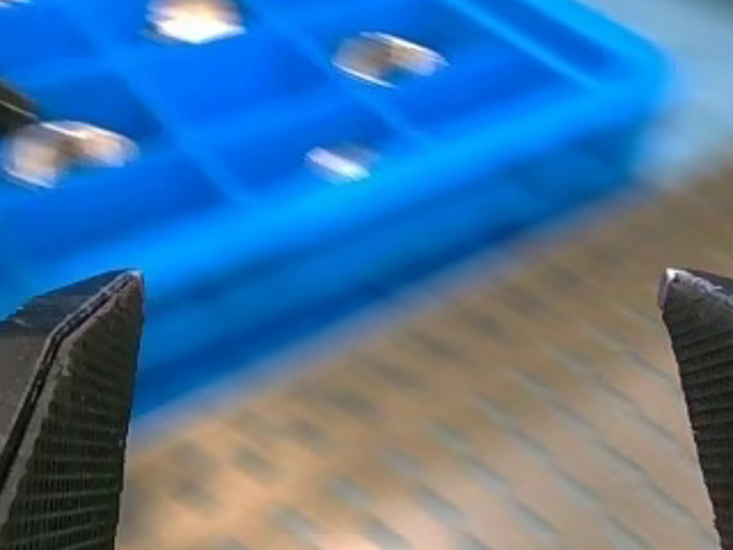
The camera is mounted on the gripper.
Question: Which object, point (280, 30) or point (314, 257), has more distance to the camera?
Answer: point (280, 30)

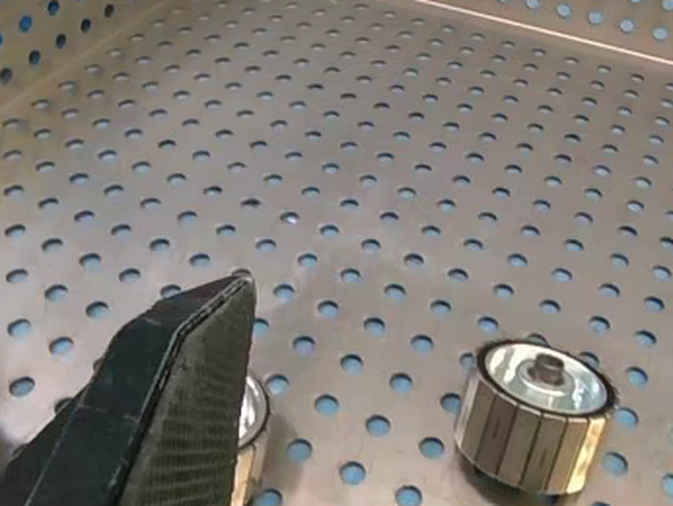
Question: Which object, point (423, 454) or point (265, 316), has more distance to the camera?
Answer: point (265, 316)

